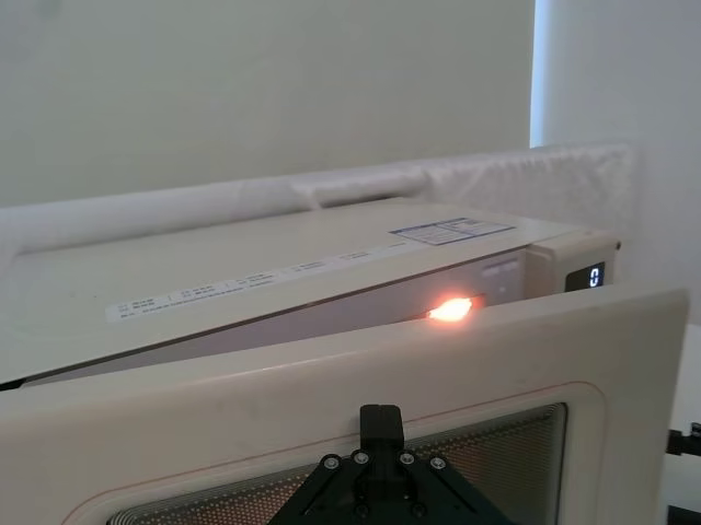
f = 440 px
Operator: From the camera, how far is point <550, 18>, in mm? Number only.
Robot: 887
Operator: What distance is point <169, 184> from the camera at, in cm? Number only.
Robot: 54.3
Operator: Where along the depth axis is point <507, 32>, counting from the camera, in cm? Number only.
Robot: 82.4
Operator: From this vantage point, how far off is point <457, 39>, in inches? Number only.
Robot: 29.8
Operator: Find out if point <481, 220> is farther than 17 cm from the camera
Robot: yes
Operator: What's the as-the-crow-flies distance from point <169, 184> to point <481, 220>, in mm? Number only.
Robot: 381
